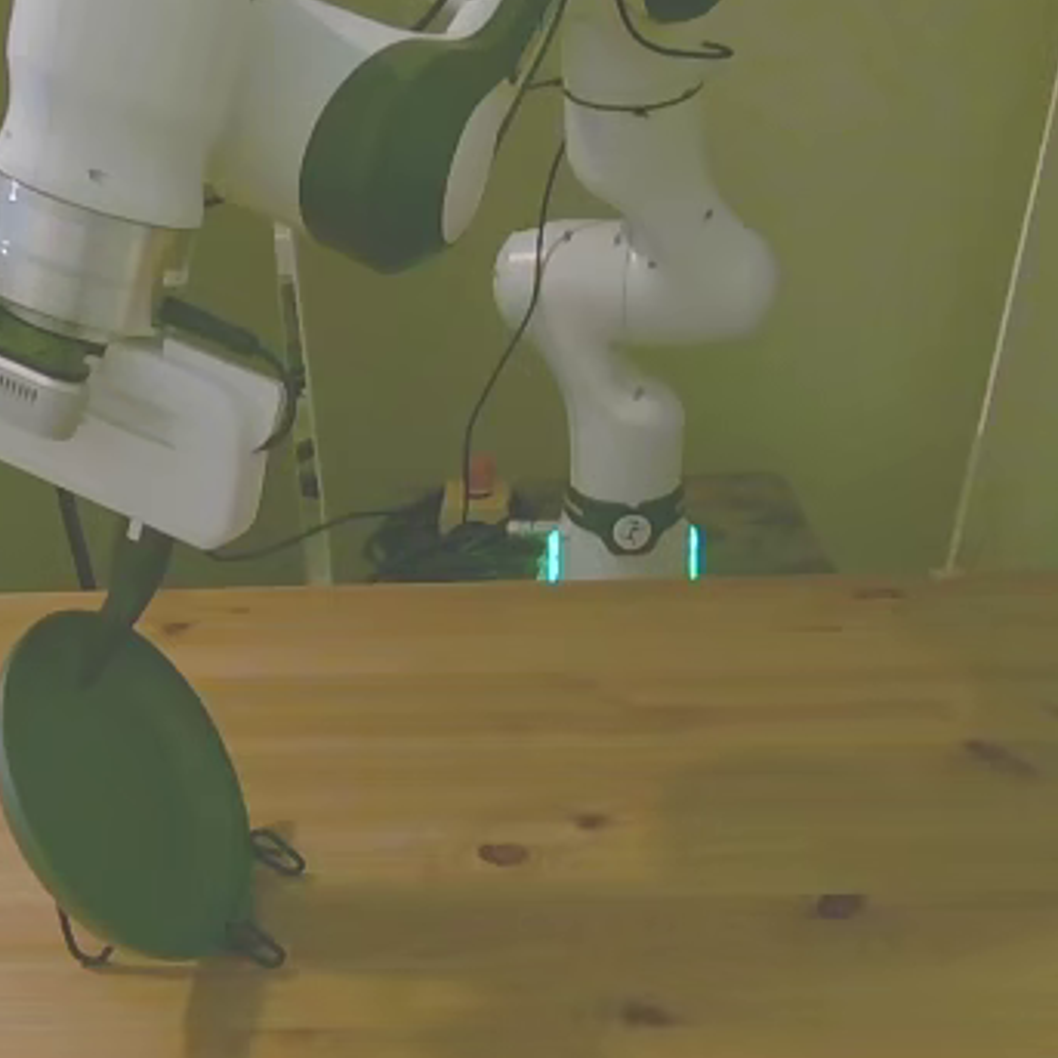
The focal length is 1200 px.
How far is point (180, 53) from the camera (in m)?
0.449
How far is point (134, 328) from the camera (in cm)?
50.0
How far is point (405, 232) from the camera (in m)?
0.519
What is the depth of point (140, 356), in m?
0.504
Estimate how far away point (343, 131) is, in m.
0.496
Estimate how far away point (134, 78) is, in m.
0.446
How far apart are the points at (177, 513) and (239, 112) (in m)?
0.173
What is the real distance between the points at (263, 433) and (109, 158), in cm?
12.1
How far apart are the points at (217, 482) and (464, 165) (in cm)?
17.2
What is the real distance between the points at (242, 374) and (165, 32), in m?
0.130
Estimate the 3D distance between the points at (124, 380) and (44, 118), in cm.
10.4
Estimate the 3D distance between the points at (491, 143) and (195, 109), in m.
0.137
